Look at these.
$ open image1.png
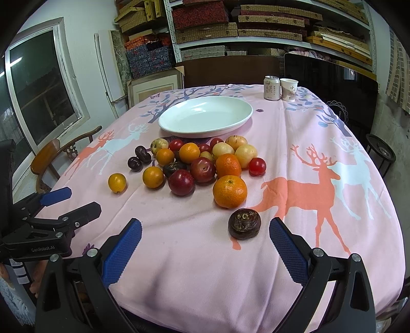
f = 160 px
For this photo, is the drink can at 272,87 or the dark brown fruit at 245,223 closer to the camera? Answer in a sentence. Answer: The dark brown fruit is nearer the lens.
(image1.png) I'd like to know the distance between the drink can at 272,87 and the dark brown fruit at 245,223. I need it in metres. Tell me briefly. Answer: ~0.518 m
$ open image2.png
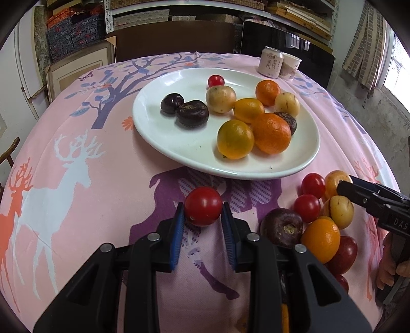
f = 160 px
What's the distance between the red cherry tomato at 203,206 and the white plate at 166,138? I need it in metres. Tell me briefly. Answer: About 0.098 m, straight-line.
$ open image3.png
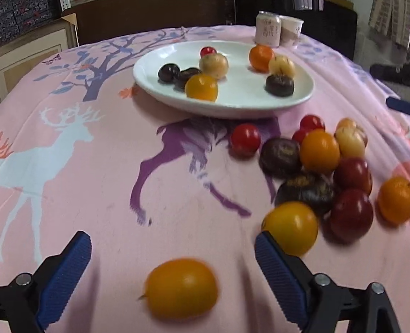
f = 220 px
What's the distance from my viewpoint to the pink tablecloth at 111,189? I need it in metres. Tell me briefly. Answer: Roughly 0.173 m.
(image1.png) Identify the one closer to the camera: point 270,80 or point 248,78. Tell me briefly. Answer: Point 270,80, by the look of it.
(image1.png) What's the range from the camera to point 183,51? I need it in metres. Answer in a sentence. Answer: I'd estimate 1.093 m.
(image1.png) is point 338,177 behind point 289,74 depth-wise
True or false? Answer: False
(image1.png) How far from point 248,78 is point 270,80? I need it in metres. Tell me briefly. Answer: approx 0.785 m
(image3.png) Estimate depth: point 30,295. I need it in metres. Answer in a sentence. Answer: It's about 0.051 m away.
